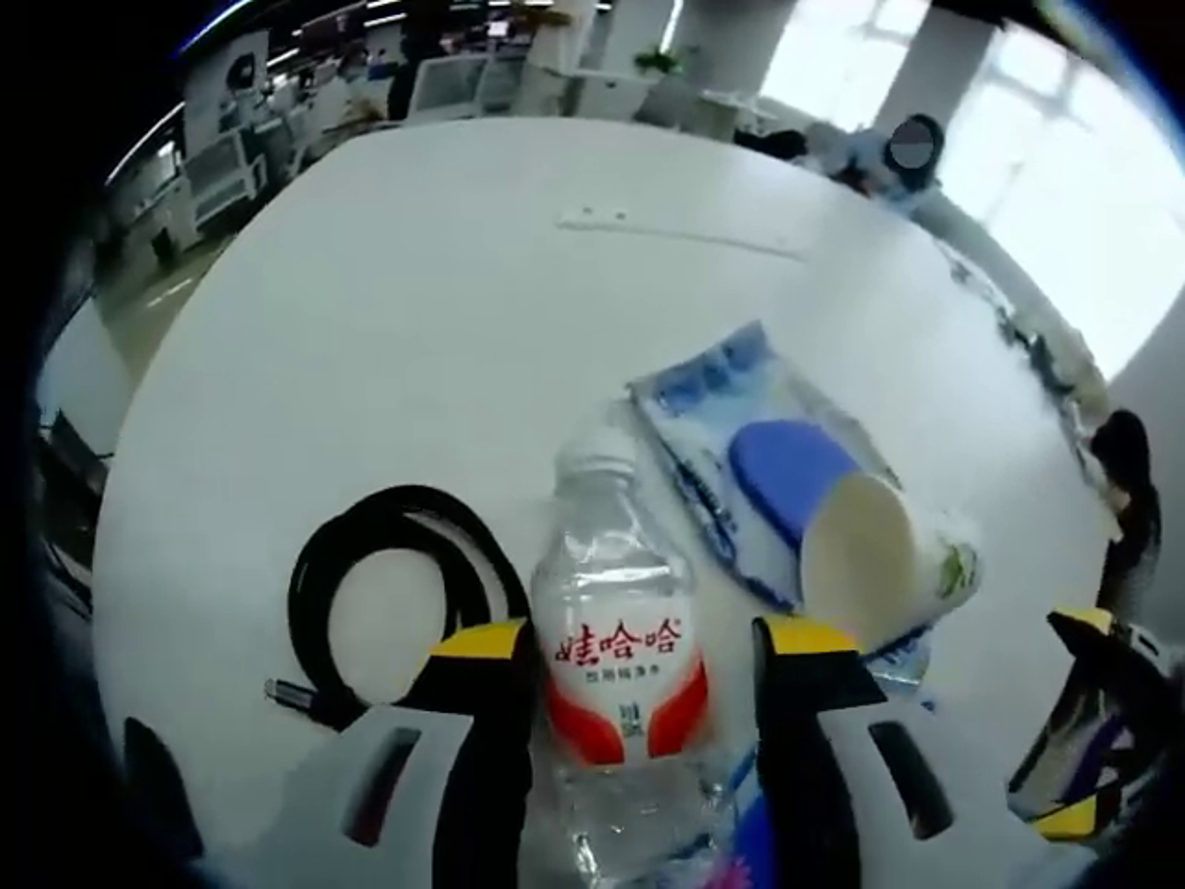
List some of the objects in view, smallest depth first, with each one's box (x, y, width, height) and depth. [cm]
clear plastic water bottle: [531, 424, 187, 463], 10.7 cm
white paper cup: [800, 472, 183, 180], 12.5 cm
black coiled cable: [267, 485, 261, 245], 14.1 cm
blue oval object: [728, 420, 133, 132], 19.5 cm
blue white plastic package: [628, 322, 300, 361], 20.5 cm

